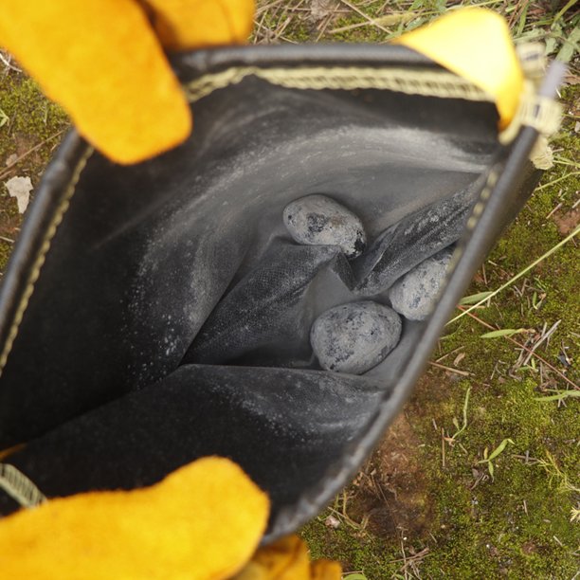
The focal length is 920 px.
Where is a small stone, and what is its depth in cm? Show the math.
Position in the image: (354, 336)
Edge pixels: (313, 349), (400, 322)
Apparent span = √((400 − 313)² + (349 − 322)²) = 91 px
Actual span ≈ 4.6 cm
Distance from the camera = focal length × actual span / apparent span = 920 × 4.6 / 91 = 46.5 cm
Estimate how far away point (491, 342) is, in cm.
56.9
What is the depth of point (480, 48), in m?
0.32
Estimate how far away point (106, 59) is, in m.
0.33
